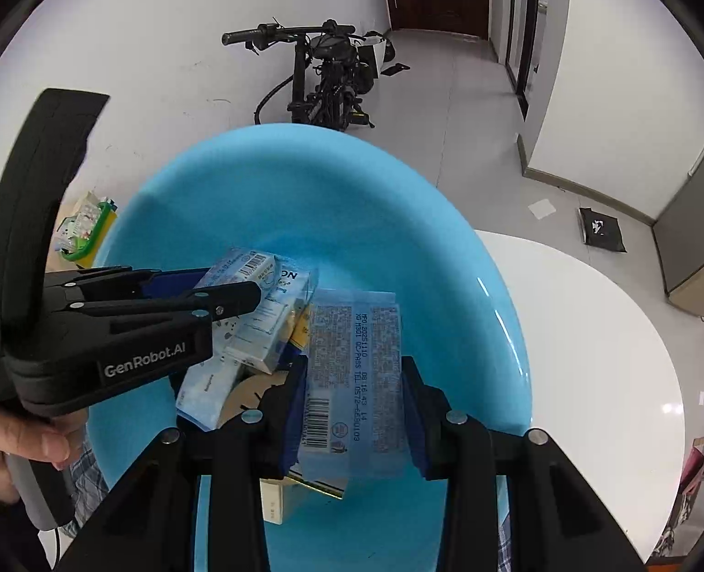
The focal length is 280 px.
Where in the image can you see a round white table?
(604, 352)

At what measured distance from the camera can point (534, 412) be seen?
19.5 centimetres

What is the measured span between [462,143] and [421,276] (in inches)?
62.18

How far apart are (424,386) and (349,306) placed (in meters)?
0.050

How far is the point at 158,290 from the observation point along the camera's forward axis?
0.476ft

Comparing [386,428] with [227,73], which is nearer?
[386,428]

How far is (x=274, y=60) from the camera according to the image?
1.014 m

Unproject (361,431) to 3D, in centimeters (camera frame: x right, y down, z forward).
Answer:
(0.4, 5.2, 9.2)

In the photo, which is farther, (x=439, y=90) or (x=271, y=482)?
(x=439, y=90)

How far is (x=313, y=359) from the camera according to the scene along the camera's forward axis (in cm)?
11.2

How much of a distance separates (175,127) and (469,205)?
4.017ft

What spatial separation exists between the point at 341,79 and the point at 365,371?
1377 millimetres

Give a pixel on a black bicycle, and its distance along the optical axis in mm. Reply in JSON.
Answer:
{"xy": [324, 81], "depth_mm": 1008}

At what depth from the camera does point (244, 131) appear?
132mm

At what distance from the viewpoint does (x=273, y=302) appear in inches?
7.43

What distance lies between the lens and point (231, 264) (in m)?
0.175

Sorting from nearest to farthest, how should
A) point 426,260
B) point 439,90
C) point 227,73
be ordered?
point 426,260 → point 227,73 → point 439,90

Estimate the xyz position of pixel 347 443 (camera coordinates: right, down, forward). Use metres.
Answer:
(-0.001, 0.056, 0.089)

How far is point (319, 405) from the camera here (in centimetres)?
9.9
